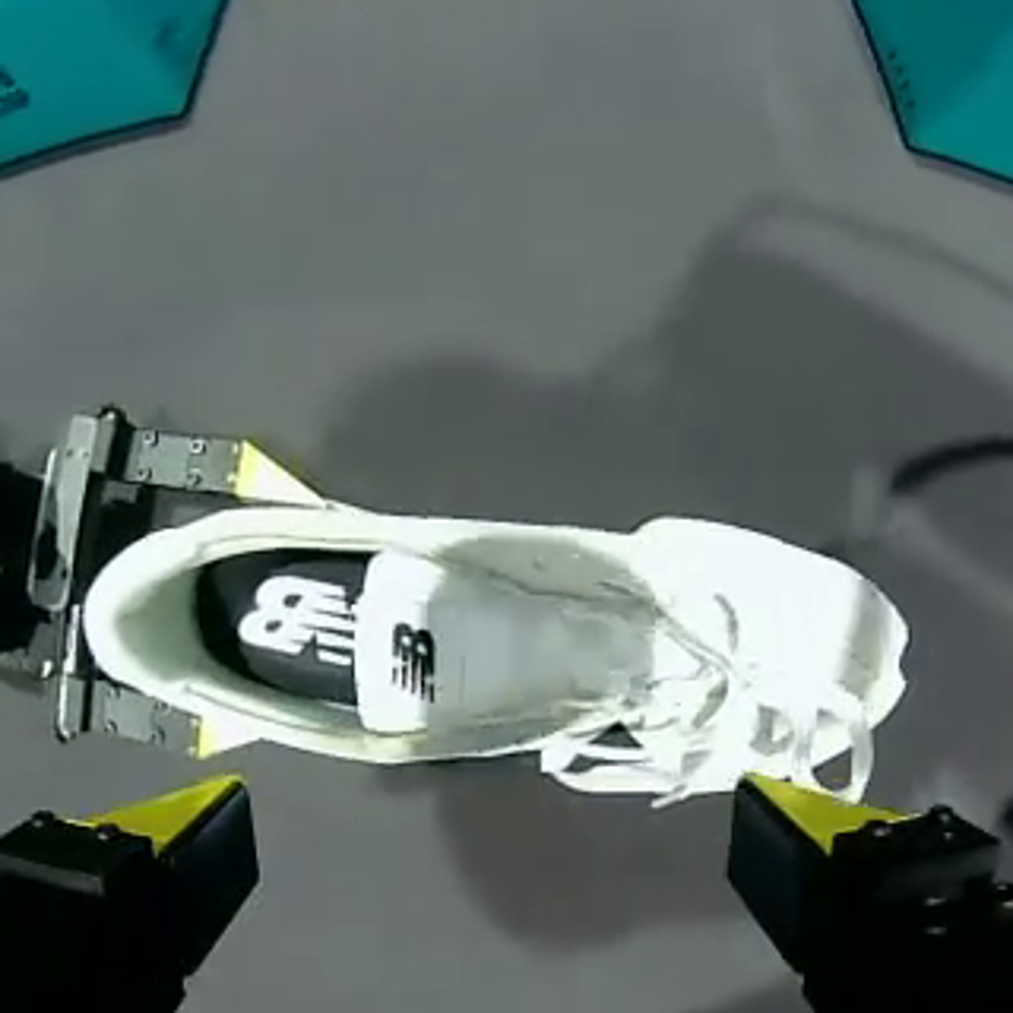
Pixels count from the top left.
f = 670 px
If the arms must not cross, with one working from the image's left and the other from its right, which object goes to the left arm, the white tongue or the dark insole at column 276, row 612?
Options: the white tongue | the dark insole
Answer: the dark insole
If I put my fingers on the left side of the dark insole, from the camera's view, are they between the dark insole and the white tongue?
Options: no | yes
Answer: no
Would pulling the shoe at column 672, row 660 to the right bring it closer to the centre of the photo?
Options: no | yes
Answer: no
